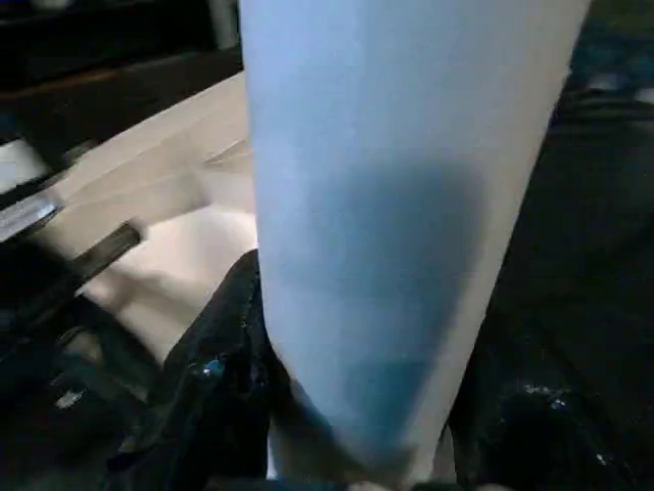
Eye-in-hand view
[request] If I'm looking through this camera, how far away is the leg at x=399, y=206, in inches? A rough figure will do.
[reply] That's 2 inches.
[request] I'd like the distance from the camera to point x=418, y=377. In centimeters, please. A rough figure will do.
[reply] Close to 7 centimeters.
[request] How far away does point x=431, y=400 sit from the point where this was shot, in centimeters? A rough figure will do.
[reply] It's about 7 centimeters away.
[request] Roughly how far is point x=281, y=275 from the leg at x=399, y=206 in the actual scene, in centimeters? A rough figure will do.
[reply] About 2 centimeters apart.
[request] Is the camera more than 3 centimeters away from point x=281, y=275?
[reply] yes
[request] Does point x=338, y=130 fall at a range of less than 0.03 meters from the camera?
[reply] no
